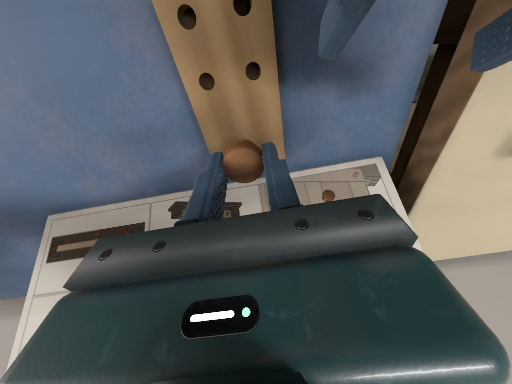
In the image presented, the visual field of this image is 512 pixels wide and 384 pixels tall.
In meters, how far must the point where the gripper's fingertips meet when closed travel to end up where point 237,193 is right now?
0.071

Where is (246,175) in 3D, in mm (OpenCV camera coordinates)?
(-7, -13, 138)

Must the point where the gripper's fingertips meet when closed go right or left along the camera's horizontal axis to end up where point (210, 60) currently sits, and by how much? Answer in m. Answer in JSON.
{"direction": "left", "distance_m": 0.023}

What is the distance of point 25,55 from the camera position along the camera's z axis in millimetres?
138

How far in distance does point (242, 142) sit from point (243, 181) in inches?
1.17

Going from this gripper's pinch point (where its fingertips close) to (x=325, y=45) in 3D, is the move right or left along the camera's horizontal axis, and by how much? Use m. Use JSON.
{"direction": "right", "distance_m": 0.043}

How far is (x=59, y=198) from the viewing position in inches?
8.91

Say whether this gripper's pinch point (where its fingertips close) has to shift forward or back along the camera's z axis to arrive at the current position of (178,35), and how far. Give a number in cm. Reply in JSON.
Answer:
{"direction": "back", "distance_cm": 2.9}

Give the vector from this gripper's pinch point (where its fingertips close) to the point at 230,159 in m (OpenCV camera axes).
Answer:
(-0.008, 0.005, -0.020)

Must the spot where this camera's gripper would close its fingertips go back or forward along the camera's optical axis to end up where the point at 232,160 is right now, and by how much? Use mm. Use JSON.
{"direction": "back", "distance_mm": 20}

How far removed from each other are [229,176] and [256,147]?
30 mm

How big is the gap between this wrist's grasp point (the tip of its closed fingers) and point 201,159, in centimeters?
7.4

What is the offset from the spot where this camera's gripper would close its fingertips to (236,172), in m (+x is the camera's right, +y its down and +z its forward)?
(-0.005, 0.013, -0.014)

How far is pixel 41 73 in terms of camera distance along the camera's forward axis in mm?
146

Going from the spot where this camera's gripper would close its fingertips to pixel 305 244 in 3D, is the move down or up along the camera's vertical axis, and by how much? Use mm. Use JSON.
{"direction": "down", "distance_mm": 44}

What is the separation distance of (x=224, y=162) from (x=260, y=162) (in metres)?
0.026

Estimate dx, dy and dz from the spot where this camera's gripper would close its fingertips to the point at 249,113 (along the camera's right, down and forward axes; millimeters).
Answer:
(4, -39, 5)

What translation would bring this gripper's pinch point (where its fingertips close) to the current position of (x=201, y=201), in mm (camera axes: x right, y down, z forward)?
(-20, 33, -51)

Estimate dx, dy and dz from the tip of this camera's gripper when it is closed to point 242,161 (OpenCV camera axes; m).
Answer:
(0.000, 0.006, -0.020)

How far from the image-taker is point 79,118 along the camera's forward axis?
16.9 cm
